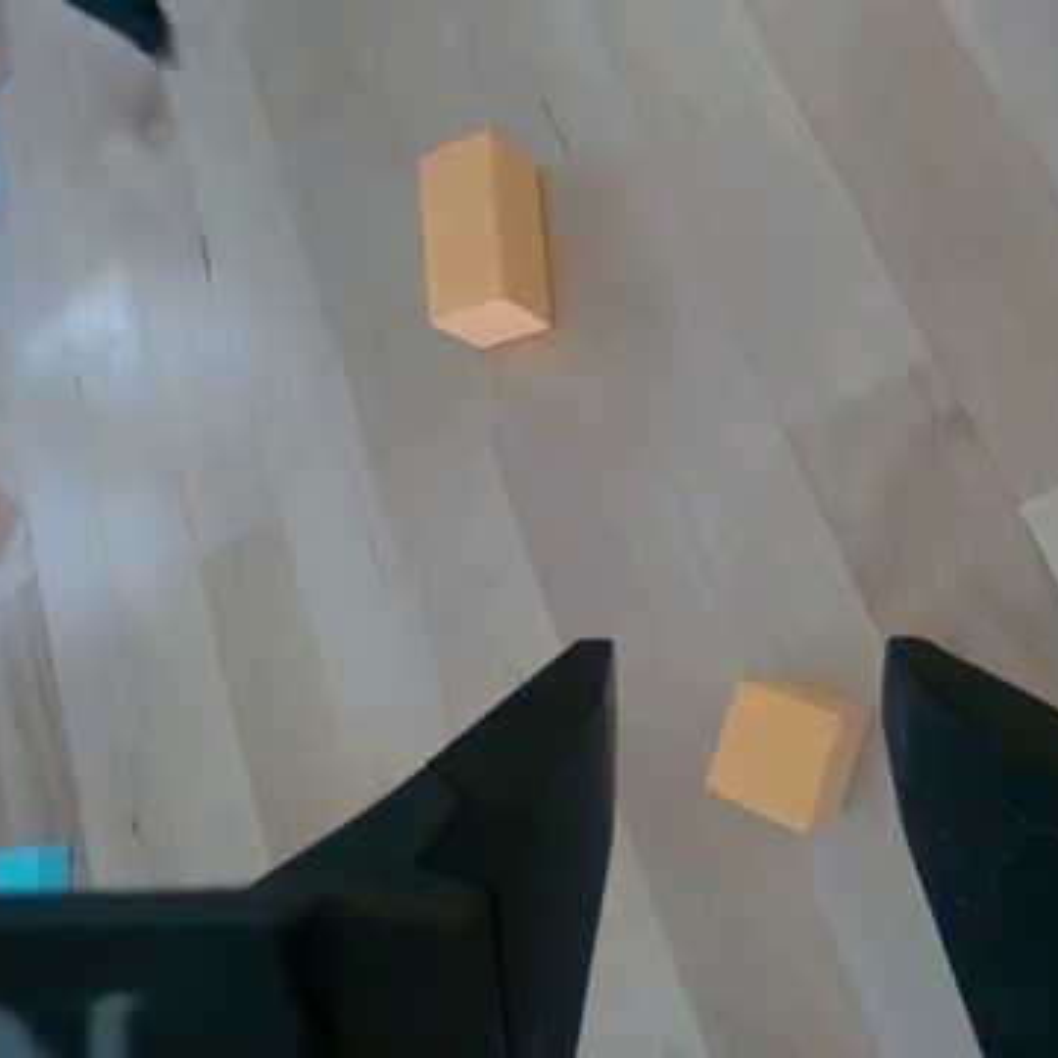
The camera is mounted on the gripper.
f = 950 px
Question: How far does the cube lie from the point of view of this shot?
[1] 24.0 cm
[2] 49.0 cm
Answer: 1

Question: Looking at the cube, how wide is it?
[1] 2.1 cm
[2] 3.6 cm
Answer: 2

